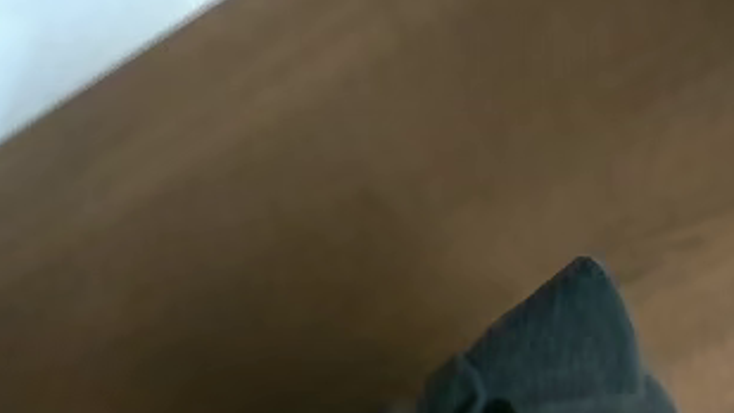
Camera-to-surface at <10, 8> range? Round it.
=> Approximately 0.66 m.
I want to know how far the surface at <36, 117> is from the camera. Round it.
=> Approximately 0.79 m.
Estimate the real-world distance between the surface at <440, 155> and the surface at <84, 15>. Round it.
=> Approximately 0.35 m.
